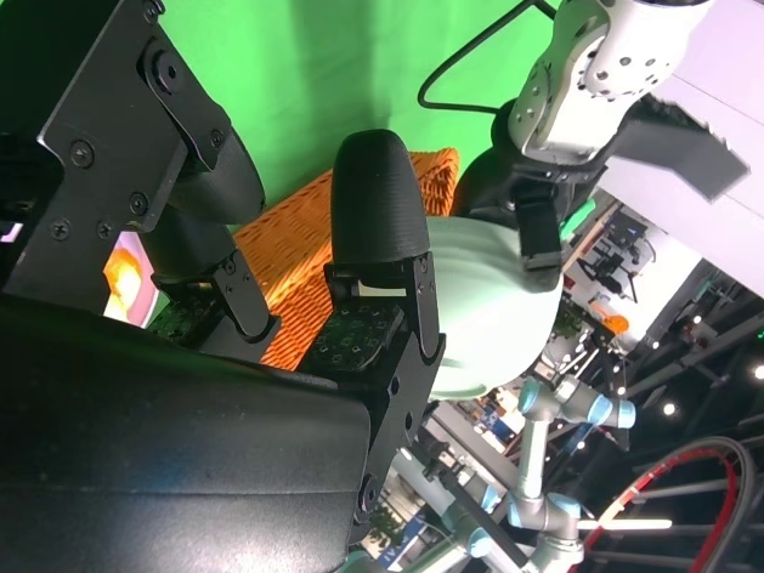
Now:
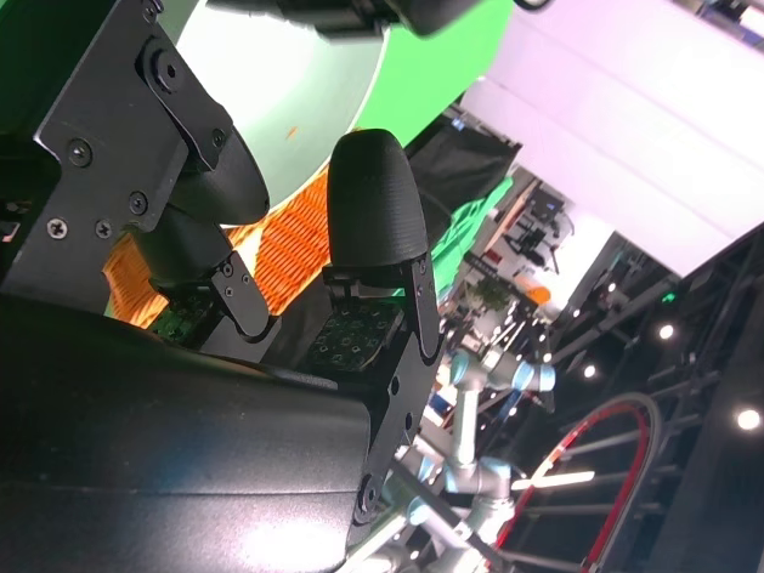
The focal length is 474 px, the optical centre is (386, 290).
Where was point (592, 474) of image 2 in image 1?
[669, 522]
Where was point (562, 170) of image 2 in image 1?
[646, 193]
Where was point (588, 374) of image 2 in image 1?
[668, 412]
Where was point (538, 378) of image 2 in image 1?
[617, 413]
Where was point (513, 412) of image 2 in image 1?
[581, 445]
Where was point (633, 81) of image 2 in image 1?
[731, 100]
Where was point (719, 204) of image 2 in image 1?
out of view
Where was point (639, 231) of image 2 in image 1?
[727, 259]
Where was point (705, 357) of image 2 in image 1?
out of view
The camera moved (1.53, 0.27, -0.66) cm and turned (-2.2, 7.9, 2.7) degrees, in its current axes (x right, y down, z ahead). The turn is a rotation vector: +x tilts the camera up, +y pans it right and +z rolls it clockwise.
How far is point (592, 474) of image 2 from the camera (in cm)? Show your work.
Match in image 1: (669, 522)
Lens distortion: small
Corrected for the turn = (669, 522) rotated by (2.2, -7.9, -2.7) degrees = (592, 474)
Parallax in x = 592 - 592 = 0 px, too small to triangulate
Estimated depth ≈ 494.2 cm
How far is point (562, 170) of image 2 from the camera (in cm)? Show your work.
Match in image 1: (646, 193)
Lens distortion: small
Corrected for the turn = (646, 193) rotated by (2.2, -7.9, -2.7) degrees = (563, 170)
Parallax in x = 563 - 562 = 1 px, too small to triangulate
Estimated depth ≈ 300.7 cm
